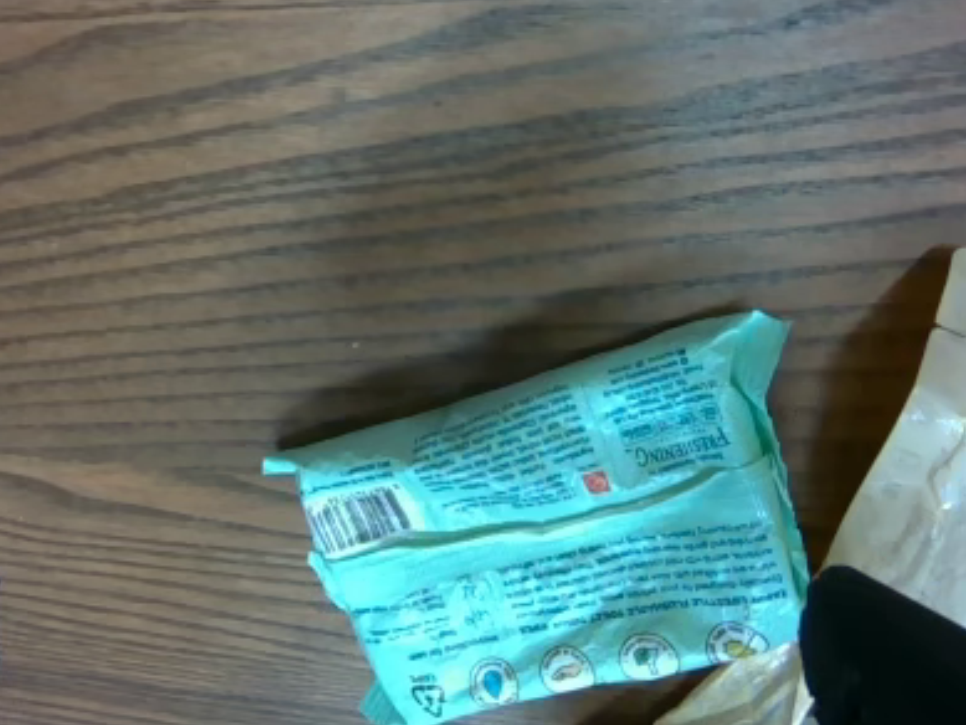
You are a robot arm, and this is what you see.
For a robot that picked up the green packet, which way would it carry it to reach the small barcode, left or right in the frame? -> Left
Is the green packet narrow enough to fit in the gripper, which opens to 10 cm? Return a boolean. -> True
